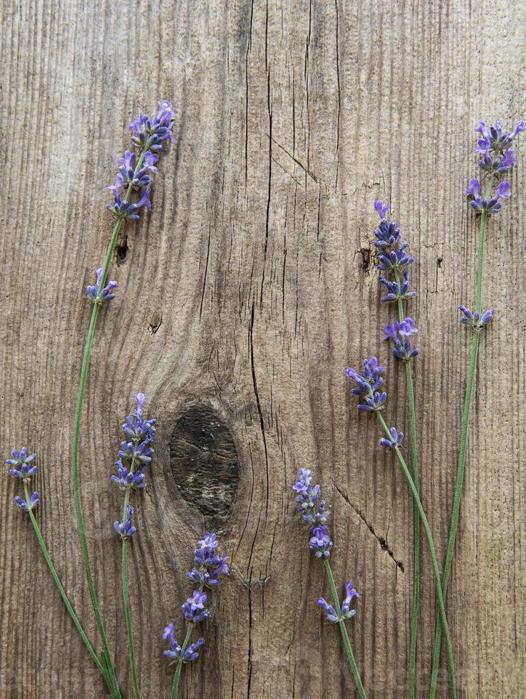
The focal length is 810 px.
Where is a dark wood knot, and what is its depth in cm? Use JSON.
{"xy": [205, 463], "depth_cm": 27.9}
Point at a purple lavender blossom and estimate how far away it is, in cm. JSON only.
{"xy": [142, 162], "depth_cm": 28.2}
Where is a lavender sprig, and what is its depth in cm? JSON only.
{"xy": [27, 506], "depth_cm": 27.5}
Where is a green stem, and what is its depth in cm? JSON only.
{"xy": [60, 585], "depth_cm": 27.5}
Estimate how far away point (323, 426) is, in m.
0.282
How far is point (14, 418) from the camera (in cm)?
28.2
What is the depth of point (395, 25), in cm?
29.1
